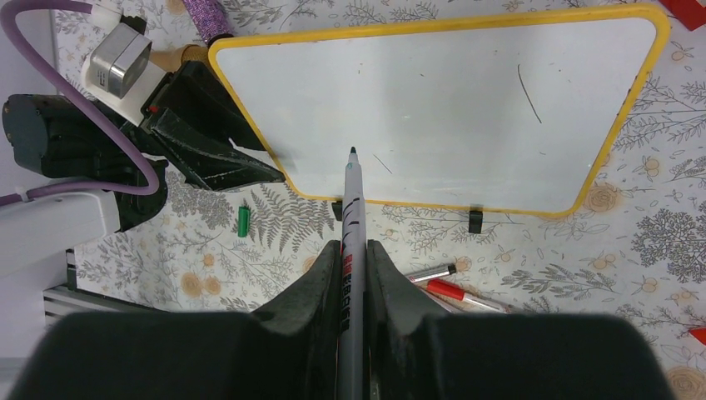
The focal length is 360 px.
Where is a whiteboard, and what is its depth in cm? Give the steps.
Position in the image: (471, 110)
Opposite edges: (261, 134), (617, 113)
Apparent span = sqrt((617 - 261)^2 + (134 - 113)^2) = 357 px
True span: about 27.0 cm
Depth = focal length * true span / apparent span = 360 * 27.0 / 357 = 27.2 cm
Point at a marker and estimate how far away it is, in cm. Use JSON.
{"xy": [349, 377], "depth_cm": 9.3}
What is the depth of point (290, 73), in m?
0.255
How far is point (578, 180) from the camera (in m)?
0.309
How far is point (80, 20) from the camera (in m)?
0.546
